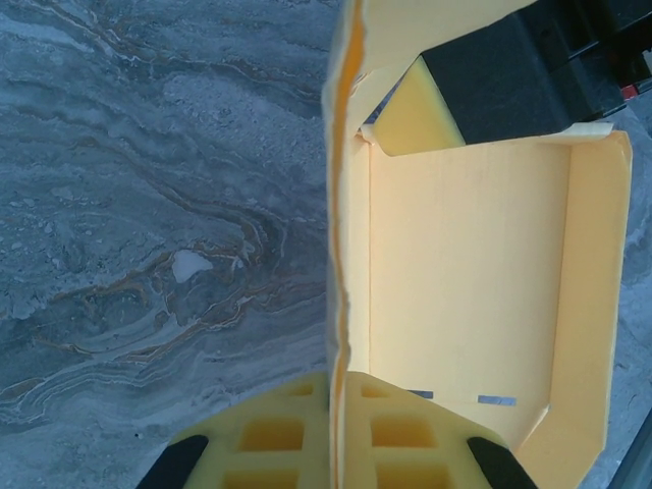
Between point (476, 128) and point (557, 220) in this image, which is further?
point (557, 220)

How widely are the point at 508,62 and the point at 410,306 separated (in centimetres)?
11.9

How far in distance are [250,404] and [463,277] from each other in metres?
0.152

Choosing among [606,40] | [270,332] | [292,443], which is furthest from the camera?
[270,332]

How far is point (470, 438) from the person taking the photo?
61 millimetres

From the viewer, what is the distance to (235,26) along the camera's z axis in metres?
0.298

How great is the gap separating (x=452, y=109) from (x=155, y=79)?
20.5 centimetres

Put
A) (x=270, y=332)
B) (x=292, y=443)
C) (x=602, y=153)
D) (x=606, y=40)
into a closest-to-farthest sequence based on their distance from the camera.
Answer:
1. (x=292, y=443)
2. (x=606, y=40)
3. (x=602, y=153)
4. (x=270, y=332)

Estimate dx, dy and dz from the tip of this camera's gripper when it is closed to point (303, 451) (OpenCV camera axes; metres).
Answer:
(-0.005, -0.004, -0.034)

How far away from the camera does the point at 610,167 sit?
173 mm

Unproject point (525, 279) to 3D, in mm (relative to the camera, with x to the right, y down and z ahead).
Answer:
(97, 17, 199)

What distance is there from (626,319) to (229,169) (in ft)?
1.248

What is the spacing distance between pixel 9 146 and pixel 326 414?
23.5 cm

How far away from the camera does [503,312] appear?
0.202 m

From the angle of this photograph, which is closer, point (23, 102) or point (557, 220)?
point (557, 220)

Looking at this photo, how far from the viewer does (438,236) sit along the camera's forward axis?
19.7 centimetres

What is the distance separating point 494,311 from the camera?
203mm

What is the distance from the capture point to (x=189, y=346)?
21.5 centimetres

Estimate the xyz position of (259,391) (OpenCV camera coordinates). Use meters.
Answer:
(-0.040, 0.081, 0.222)

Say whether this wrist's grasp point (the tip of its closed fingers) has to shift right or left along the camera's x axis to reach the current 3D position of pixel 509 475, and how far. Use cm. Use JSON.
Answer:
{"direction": "right", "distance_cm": 2.3}

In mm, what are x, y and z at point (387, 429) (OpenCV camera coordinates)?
(10, 33, 70)

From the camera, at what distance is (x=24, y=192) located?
8.13 inches

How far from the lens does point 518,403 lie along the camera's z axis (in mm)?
210

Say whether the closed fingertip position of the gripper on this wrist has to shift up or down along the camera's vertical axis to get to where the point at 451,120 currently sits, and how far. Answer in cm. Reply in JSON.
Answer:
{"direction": "up", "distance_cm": 7.9}

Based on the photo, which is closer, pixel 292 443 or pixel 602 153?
pixel 292 443

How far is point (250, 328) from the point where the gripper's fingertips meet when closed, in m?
0.147

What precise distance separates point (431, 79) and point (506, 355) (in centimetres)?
14.5
